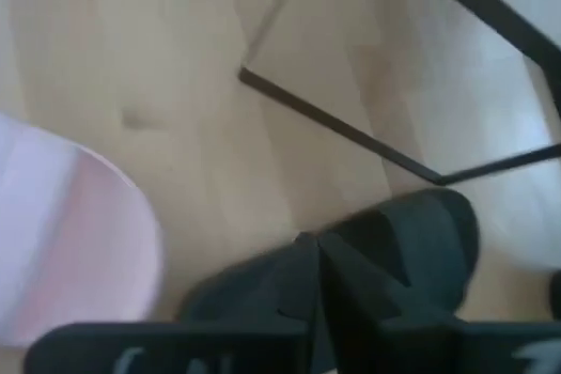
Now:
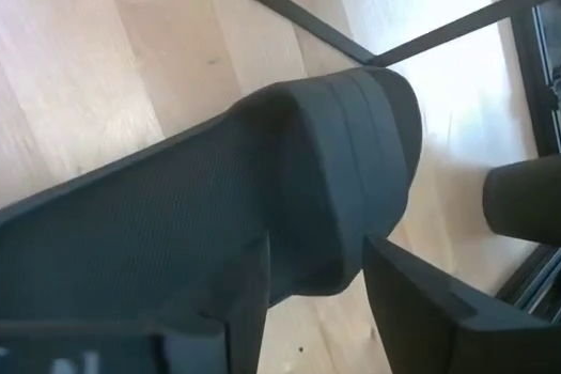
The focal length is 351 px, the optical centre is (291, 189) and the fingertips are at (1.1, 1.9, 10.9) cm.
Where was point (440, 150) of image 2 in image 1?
[503, 252]
